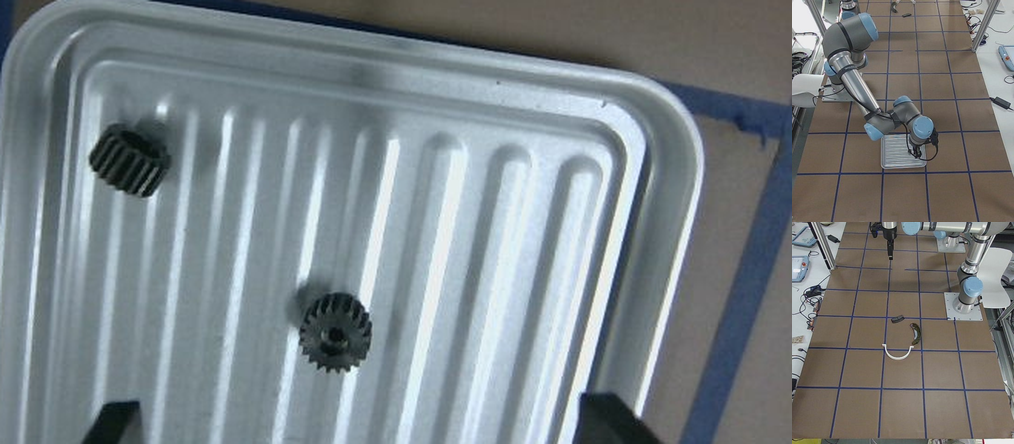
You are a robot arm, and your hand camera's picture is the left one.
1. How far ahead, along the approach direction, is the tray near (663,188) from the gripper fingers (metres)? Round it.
0.05 metres
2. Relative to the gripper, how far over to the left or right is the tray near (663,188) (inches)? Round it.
4 inches to the right
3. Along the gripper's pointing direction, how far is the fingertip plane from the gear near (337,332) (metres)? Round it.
0.06 metres
